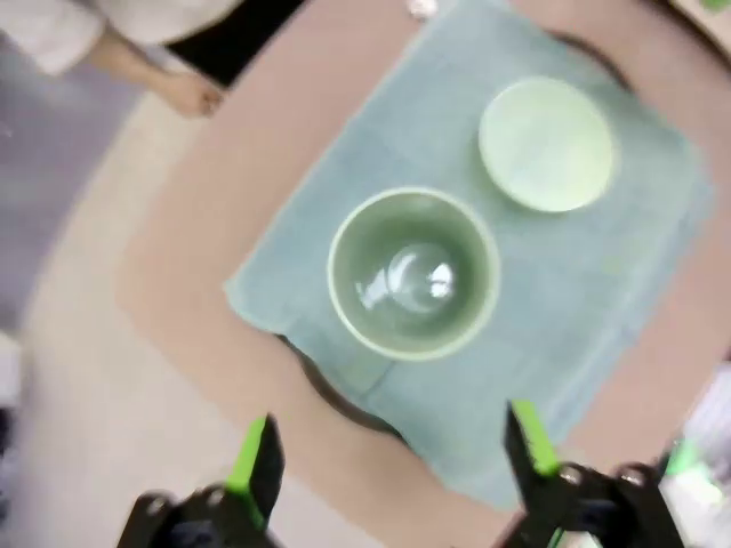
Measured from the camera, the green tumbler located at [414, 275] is 363 mm away.
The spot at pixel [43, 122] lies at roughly 1277 mm from the camera.
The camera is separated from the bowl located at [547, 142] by 303 mm.
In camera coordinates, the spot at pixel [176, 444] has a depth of 1353 mm.
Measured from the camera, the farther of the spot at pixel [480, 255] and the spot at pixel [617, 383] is the spot at pixel [617, 383].
